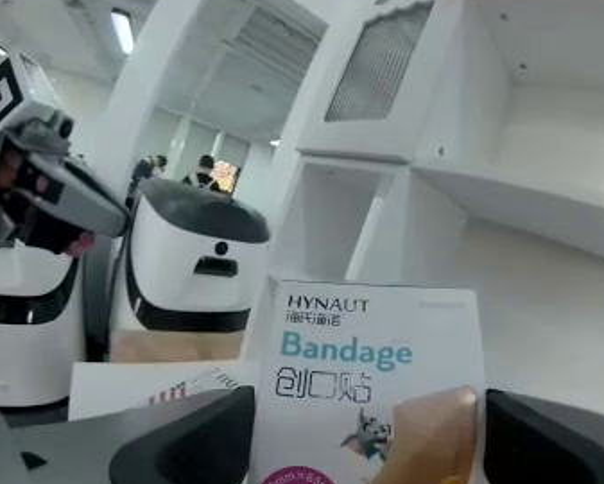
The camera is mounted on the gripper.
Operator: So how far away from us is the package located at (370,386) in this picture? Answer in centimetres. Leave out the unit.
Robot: 7.8
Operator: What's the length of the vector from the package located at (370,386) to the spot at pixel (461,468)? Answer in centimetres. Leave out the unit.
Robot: 4.1
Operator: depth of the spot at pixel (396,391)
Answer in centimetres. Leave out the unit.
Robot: 7.6
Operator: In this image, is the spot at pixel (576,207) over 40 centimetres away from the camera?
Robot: nope
